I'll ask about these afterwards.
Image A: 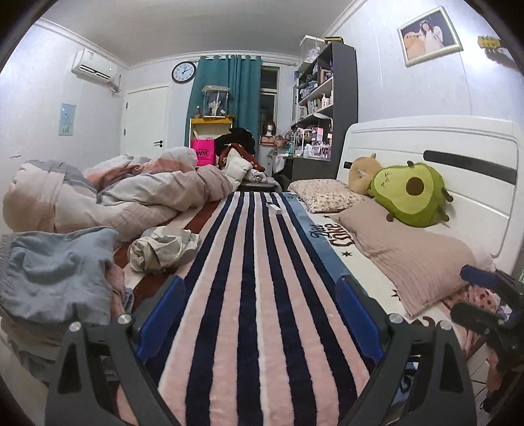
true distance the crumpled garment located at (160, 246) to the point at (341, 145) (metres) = 1.632
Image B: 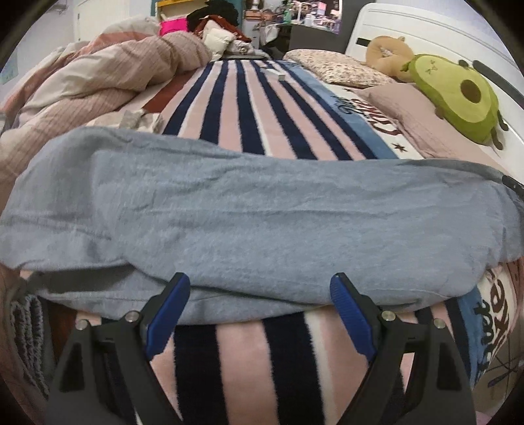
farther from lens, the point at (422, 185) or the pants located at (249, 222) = point at (422, 185)
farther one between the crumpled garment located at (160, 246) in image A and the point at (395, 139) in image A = point at (395, 139) in image A
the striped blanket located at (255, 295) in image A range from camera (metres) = 0.415
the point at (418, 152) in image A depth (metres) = 0.742
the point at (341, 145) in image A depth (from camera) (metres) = 1.565
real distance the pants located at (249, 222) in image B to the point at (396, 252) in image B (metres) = 0.140
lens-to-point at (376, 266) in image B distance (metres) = 0.146
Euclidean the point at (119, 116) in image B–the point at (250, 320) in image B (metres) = 0.347
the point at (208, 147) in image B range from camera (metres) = 0.208
